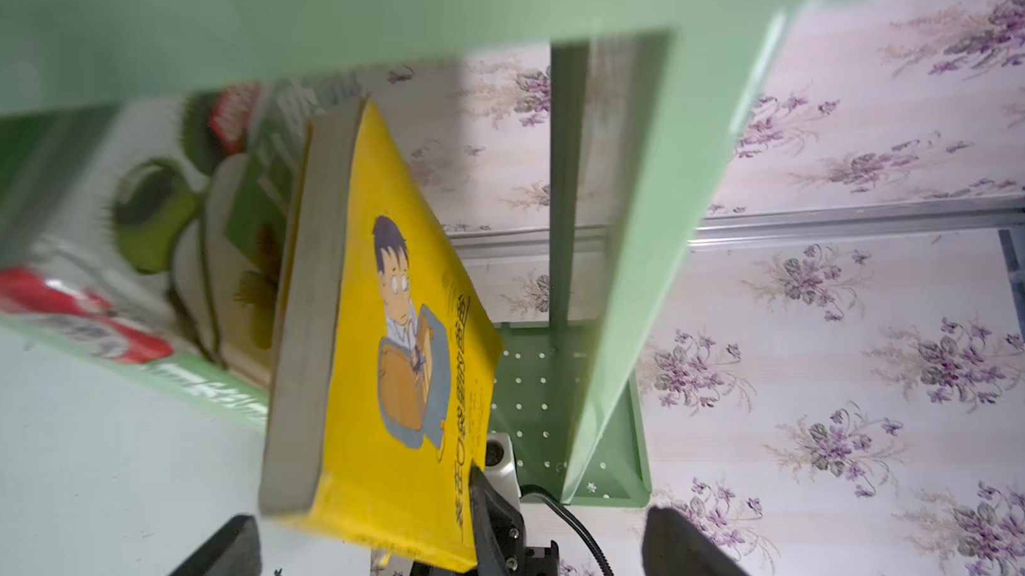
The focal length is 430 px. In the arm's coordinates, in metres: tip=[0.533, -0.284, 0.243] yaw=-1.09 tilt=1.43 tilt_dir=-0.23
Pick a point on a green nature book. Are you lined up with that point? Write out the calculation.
Green nature book: pixel (132, 224)
Where the gripper would land if lowered straight down: (318, 534)
Error right in the image ≈ -0.029 m
Error up in the image ≈ 0.066 m
Image right, in the arm's axes = (cos(yaw), sin(yaw)) = (cos(-1.09), sin(-1.09)) = (0.462, -0.887)
Image up, in the arm's axes = (-sin(yaw), cos(yaw)) = (0.887, 0.462)
Move = error right × image right + error up × image up = -0.029 × (0.462, -0.887) + 0.066 × (0.887, 0.462) = (0.045, 0.056) m
Goal = tip + move = (0.533, -0.284) + (0.045, 0.056) = (0.578, -0.228) m
Distance to move = √(0.045² + 0.056²) = 0.072 m
Lined up (within 0.02 m)? 0.072 ≥ 0.02, so no
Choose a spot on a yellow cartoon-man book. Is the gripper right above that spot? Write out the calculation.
Yellow cartoon-man book: pixel (382, 337)
Where the gripper would land if lowered straight down: (318, 534)
Error right in the image ≈ 0.029 m
Error up in the image ≈ 0.053 m
Image right, in the arm's axes = (cos(yaw), sin(yaw)) = (cos(-1.09), sin(-1.09)) = (0.462, -0.887)
Image up, in the arm's axes = (-sin(yaw), cos(yaw)) = (0.887, 0.462)
Move = error right × image right + error up × image up = 0.029 × (0.462, -0.887) + 0.053 × (0.887, 0.462) = (0.060, -0.001) m
Goal = tip + move = (0.533, -0.284) + (0.060, -0.001) = (0.593, -0.285) m
Distance to move = √(0.060² + (-0.001)²) = 0.060 m
Lined up (within 0.02 m)? 0.060 ≥ 0.02, so no
